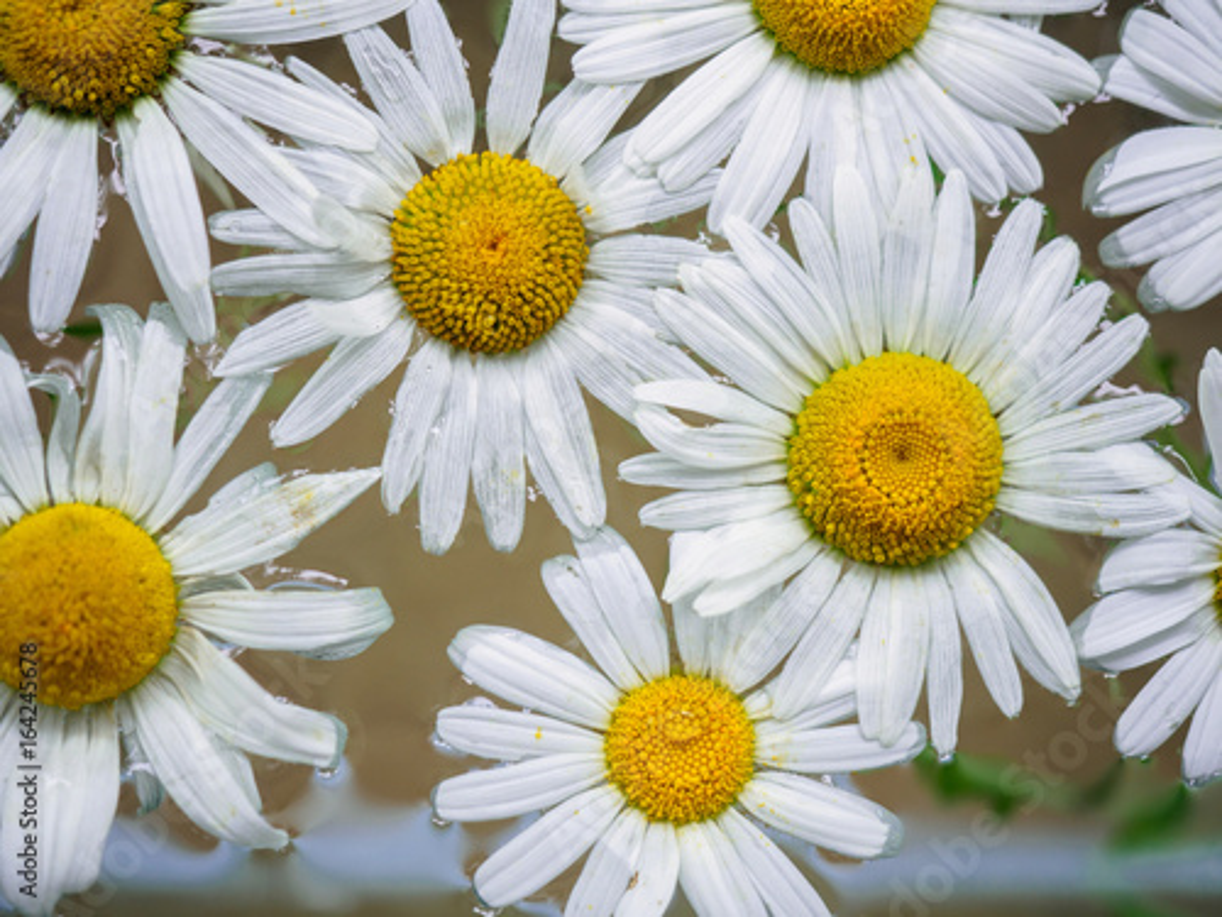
Tell me the distance from the camera to the yellow pollen disc floret near (895, 458). Use centimeters.
Answer: 19
Not the pixel distance, the real one: how far is the point at (1174, 588) from the white petal near (64, 228) in centimeters?
Answer: 11
Give me the range from the camera to the white petal near (64, 228). Use centimeters.
Answer: 19
I'd like to know the distance between the point at (766, 551) and the point at (314, 333). Use centimeters.
Answer: 5
Any idea how far the yellow pollen disc floret near (895, 458) is from the point at (543, 668) in centimeters?
Answer: 4
depth of the point at (543, 668)
Use centimeters.
Answer: 20
what depth is the point at (314, 333) at
Use centimeters.
Answer: 20
Checking: how far is the point at (766, 551) from my camera right now in centimeters?
Answer: 19
